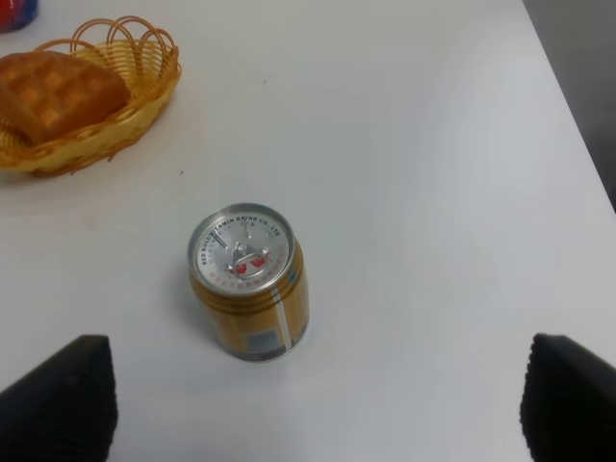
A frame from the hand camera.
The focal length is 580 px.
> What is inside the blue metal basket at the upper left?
The basket is tan and woven, not blue metal, and it holds a brown waffle-like item.
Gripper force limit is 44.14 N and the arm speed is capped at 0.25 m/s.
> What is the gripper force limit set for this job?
The gripper force limit is 44.14 N.
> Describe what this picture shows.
A short metal can stands on a white table, with a woven basket holding a brown waffle-like item at the upper left and dark gripper fingers at the bottom corners.
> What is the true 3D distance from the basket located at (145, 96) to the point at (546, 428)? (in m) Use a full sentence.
Measured point to point, the basket located at (145, 96) and the point at (546, 428) are 0.404 meters apart.
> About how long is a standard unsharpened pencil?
About 19 cm.
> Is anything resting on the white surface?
Yes, there are objects resting on it.
